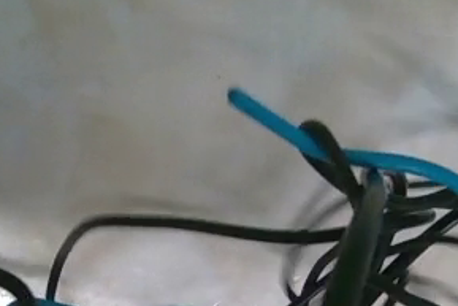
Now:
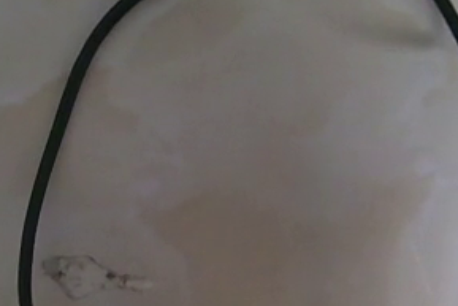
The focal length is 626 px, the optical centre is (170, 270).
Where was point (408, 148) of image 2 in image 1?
out of view
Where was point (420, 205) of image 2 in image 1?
out of view
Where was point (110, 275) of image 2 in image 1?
out of view
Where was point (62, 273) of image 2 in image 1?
out of view
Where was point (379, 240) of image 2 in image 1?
out of view
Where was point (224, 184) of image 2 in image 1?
out of view
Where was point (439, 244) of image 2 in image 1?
out of view
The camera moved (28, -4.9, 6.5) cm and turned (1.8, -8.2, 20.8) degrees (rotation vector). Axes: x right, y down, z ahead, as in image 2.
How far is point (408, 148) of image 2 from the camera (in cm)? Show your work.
Match in image 1: out of view, so can't triangulate
Estimated depth ≈ 9.8 cm
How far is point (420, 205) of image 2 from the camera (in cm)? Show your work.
Match in image 1: out of view, so can't triangulate
Estimated depth ≈ 10.2 cm
